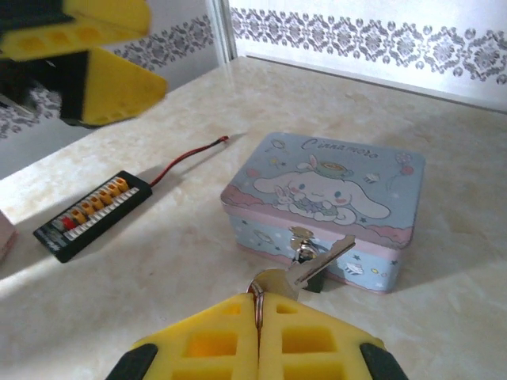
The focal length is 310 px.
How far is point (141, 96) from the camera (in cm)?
22.7
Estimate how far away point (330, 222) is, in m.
0.265
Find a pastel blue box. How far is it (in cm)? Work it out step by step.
Position in the image: (335, 189)
Edge pixels: (222, 191), (413, 225)
Apparent size = sqrt((413 - 222)^2 + (225 - 191)^2) = 194 px
Actual size: about 17.4 cm
Depth = focal length * actual size / apparent size = 310 * 17.4 / 194 = 27.8 cm
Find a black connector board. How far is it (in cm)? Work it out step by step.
Position in the image: (66, 235)
Edge pixels: (47, 249), (137, 177)
Apparent size = sqrt((137 - 47)^2 + (249 - 177)^2) = 115 px
Actual size: about 14.1 cm
Depth = focal length * actual size / apparent size = 310 * 14.1 / 115 = 38.0 cm
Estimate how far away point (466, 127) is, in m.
0.452
